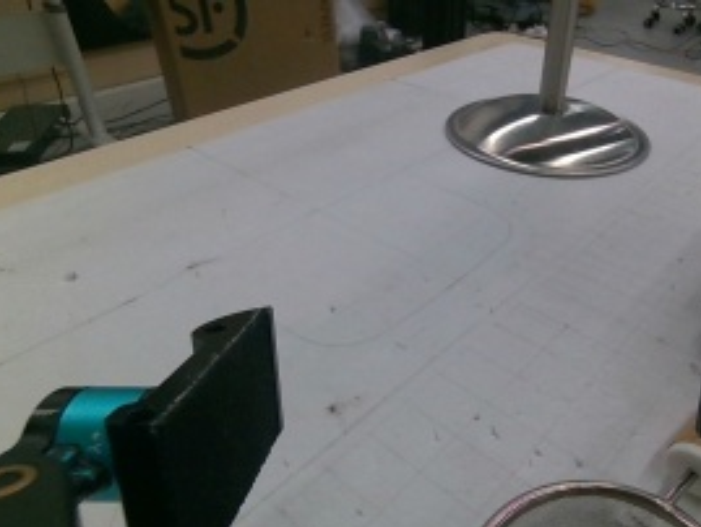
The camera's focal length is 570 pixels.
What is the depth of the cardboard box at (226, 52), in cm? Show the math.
Physical size ≈ 52.0 cm
Edge pixels: (161, 60), (334, 41)
Apparent size = √((334 − 161)² + (60 − 41)²) = 174 px
Depth = focal length × physical size / apparent size = 570 × 52.0 / 174 = 170.3 cm
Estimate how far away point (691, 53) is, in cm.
283.2
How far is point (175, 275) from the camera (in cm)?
27.0
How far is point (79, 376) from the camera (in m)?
0.217
